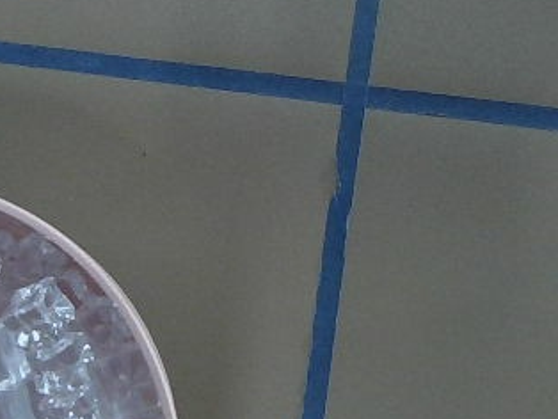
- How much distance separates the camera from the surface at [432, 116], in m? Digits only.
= 0.362
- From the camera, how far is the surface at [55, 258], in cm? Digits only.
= 32.0
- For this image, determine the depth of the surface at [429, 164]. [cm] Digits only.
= 36.1
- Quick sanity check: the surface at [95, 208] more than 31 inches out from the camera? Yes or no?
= No
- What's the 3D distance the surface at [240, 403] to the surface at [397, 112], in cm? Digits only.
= 14.5
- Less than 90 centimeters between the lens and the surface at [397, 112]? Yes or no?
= Yes
